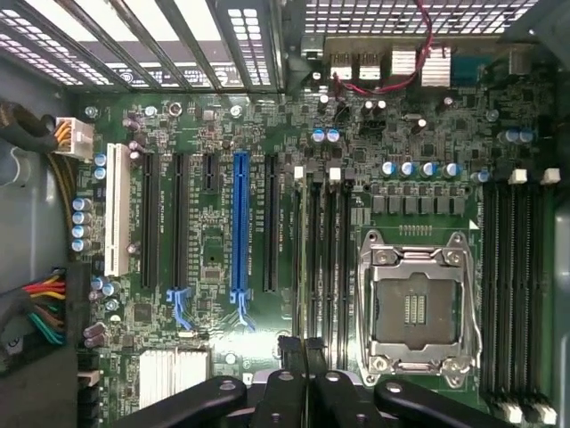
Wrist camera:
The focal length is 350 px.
Range to point (x=356, y=35), in centimeters?
=> 20.0 centimetres
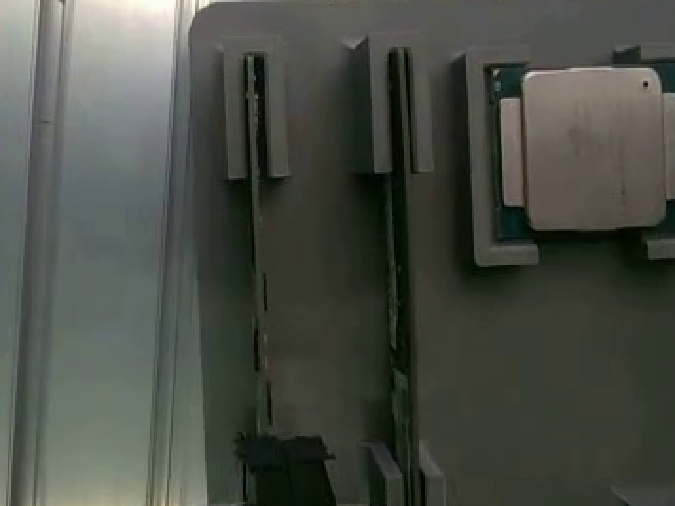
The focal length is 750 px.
Range to the holder near (x=325, y=33), in centimeters?
=> 20.2 centimetres
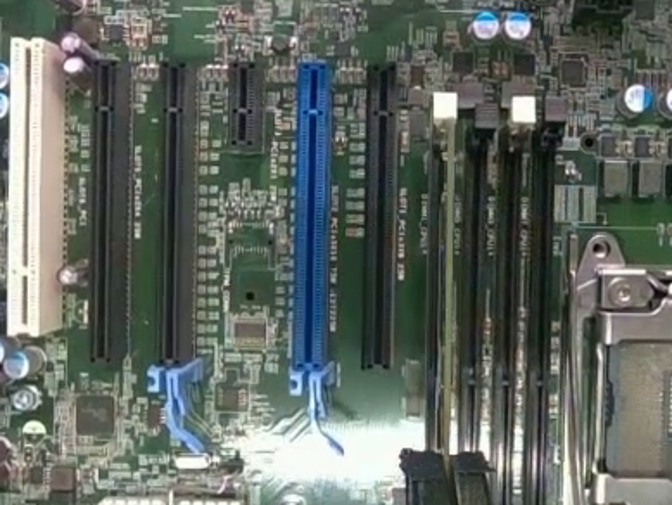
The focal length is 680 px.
Range to the ram near (x=450, y=265), in centimeters?
=> 20.0 centimetres
